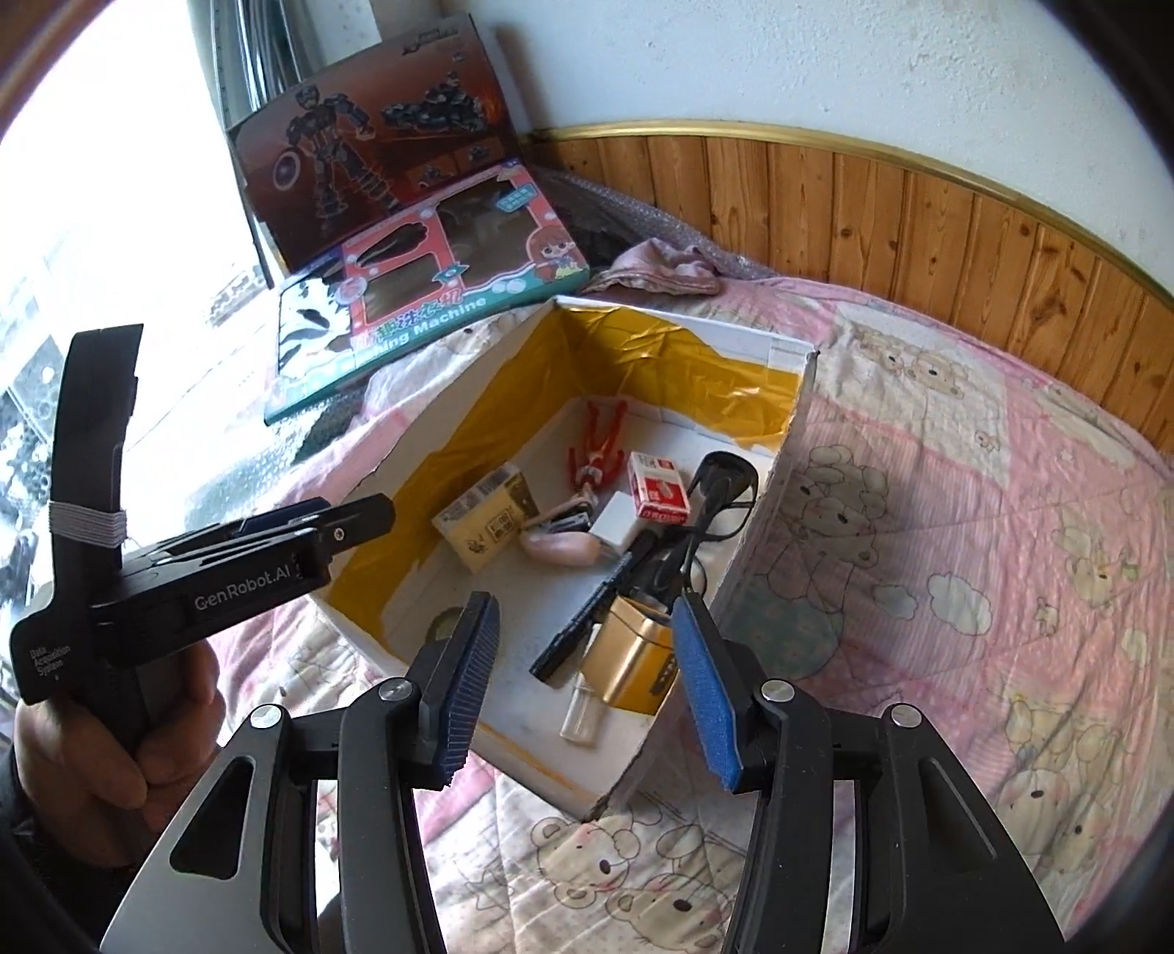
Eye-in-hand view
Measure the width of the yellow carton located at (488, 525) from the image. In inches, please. Something like 3.0 in.
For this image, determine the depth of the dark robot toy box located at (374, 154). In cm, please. I'd say 53.1 cm.
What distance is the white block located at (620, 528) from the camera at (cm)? 32.9 cm.
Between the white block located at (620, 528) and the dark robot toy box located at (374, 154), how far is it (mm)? Straight line: 706 mm.
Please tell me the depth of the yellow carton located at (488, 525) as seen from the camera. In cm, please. I'd estimate 33.4 cm.
